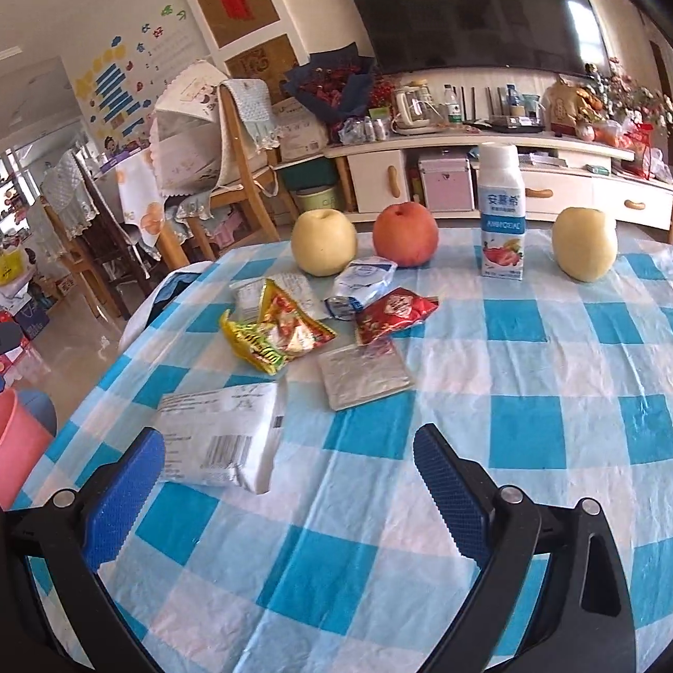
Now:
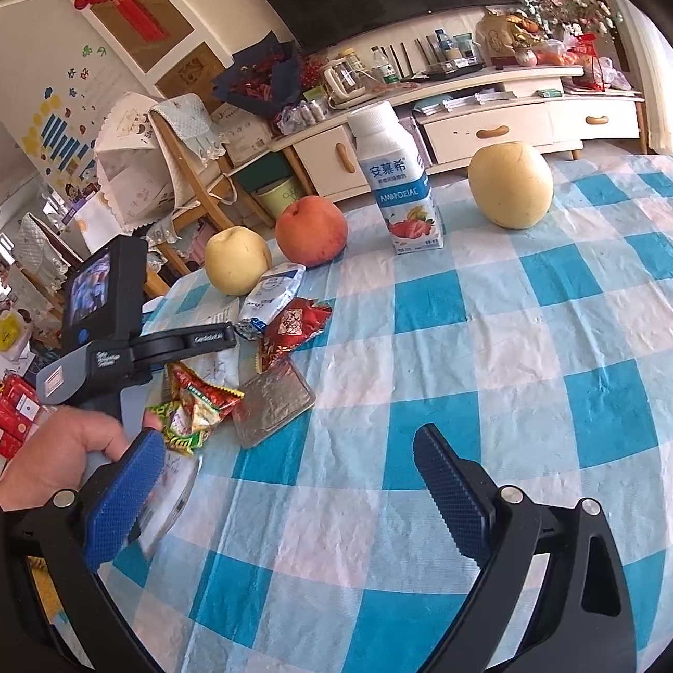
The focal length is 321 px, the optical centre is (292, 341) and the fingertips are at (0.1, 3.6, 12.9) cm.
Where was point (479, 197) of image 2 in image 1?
[558, 246]
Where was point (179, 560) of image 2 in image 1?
[245, 537]
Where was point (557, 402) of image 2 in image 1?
[613, 413]
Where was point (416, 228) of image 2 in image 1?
[507, 257]
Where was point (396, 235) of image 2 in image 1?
[488, 258]
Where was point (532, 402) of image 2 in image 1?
[598, 411]
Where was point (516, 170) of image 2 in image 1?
[598, 233]
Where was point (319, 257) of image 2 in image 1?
[411, 259]
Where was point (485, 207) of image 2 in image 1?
[561, 256]
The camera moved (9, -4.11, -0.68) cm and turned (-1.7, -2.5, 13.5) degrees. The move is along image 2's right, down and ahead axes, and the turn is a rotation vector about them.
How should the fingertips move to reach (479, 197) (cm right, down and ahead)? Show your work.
In image 1: (558, 246)
Lens distortion: too large to triangulate
Depth by eye ~ 22.5 cm
Right of the camera ~ 16.3 cm
Down from the camera ~ -12.6 cm
From the fingertips = (right, down, depth) - fingertips = (16.3, -12.6, 22.5) - (0.1, 3.6, 12.9) = (16.2, -16.2, 9.6) cm
Between the fingers? no
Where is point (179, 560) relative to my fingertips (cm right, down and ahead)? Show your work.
In image 1: (245, 537)
Lens distortion: too large to triangulate
Depth by eye ~ 18.5 cm
Right of the camera ~ -8.3 cm
Down from the camera ~ 16.2 cm
From the fingertips = (right, down, depth) - fingertips = (-8.3, 16.2, 18.5) - (0.1, 3.6, 12.9) = (-8.4, 12.6, 5.6) cm
Between the fingers? no
